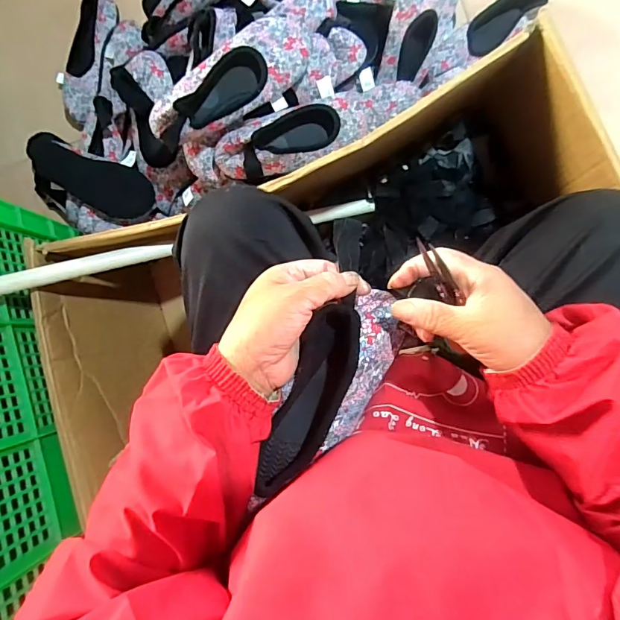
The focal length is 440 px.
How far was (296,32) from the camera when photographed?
2.045 feet

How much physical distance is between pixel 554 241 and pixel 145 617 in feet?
1.608

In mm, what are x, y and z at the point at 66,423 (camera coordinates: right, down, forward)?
(-326, 152, 585)

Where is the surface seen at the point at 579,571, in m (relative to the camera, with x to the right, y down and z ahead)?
(0.135, 0.131, 0.219)

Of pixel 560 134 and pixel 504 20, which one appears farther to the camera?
pixel 504 20

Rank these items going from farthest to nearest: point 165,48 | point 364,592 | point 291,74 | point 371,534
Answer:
point 165,48
point 291,74
point 371,534
point 364,592

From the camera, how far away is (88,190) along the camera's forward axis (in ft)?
2.549

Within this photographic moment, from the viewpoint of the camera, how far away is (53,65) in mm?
998

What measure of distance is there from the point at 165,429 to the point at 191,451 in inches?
1.14

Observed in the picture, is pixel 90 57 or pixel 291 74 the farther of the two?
pixel 90 57

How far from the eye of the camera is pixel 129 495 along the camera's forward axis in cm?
31.4

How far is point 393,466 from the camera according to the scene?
0.275m

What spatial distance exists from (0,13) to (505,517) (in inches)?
53.60

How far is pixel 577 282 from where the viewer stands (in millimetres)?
434

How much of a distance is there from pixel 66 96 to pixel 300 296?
84.7cm

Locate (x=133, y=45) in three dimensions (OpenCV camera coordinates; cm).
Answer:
(-33.5, -50.4, 83.1)

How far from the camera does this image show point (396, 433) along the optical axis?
1.257 ft

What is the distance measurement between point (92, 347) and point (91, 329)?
2.8 centimetres

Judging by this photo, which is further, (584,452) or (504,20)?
(504,20)

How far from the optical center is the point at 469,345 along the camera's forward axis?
1.011 feet

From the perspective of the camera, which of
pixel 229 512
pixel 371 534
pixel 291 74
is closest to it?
pixel 371 534

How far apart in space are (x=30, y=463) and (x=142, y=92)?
577mm

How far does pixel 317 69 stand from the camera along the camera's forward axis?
66.4cm
